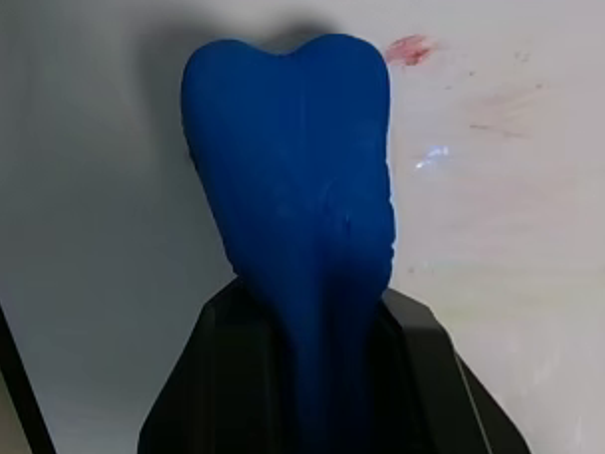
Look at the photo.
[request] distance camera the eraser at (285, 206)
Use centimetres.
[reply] 11.9 centimetres
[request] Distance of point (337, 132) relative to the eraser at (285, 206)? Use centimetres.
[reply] 1.5 centimetres
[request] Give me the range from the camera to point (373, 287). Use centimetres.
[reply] 12.1 centimetres
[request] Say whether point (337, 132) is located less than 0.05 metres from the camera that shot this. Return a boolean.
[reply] False
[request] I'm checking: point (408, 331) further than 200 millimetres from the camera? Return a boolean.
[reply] False
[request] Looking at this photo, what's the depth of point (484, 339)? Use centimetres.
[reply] 15.6 centimetres
